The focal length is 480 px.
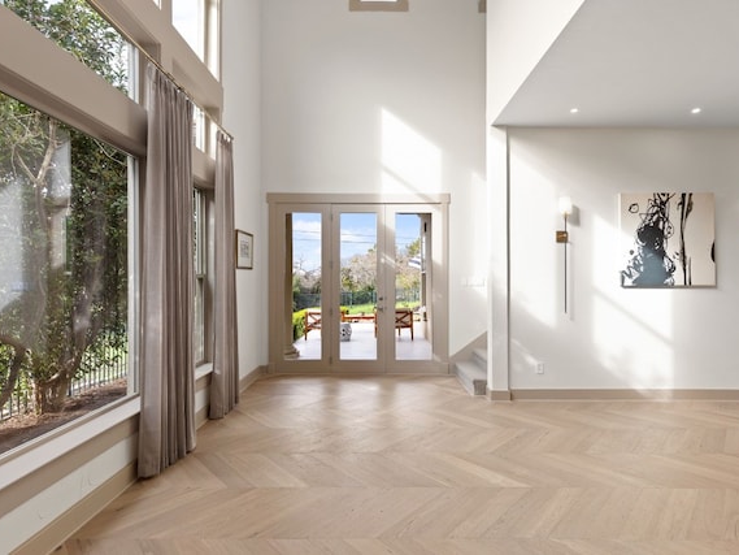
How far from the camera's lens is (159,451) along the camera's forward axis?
3.19 m

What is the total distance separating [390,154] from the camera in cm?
663

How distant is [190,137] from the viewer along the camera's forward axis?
375 cm

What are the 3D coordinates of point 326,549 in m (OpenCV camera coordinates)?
(-0.21, 1.32, 2.35)

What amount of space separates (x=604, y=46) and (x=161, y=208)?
313 centimetres

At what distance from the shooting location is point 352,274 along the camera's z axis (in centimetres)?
668

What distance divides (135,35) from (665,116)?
469 cm

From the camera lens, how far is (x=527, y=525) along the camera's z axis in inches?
100

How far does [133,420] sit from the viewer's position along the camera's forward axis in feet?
10.3

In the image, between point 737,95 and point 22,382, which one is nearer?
point 22,382

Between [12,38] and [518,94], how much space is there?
353 cm

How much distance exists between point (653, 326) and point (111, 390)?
5045mm

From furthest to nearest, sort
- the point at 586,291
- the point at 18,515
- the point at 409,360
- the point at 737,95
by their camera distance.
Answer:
1. the point at 409,360
2. the point at 586,291
3. the point at 737,95
4. the point at 18,515

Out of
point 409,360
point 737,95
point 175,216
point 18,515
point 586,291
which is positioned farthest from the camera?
point 409,360

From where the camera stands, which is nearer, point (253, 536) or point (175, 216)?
point (253, 536)

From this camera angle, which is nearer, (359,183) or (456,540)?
(456,540)

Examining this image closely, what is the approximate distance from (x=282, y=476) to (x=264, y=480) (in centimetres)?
12

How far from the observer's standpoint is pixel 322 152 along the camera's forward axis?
21.9 feet

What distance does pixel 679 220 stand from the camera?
16.3ft

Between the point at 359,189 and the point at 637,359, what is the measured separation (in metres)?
3.99

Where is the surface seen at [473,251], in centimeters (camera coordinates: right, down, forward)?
(144, -36, 662)

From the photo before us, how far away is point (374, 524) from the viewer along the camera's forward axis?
2.57 m

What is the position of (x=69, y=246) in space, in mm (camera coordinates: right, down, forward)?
(-1700, -177, 2779)
